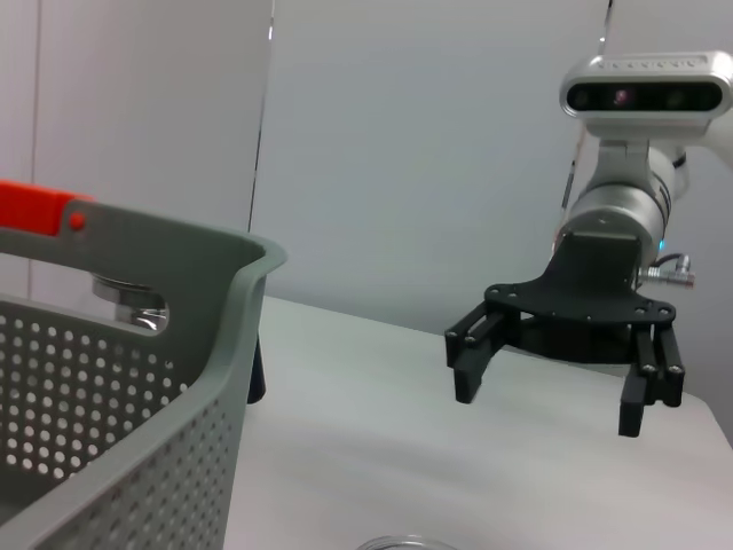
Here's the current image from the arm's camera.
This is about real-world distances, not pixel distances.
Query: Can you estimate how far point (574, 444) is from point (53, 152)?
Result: 491 mm
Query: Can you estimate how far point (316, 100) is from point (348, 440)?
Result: 468 mm
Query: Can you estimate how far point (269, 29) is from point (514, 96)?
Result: 305 mm
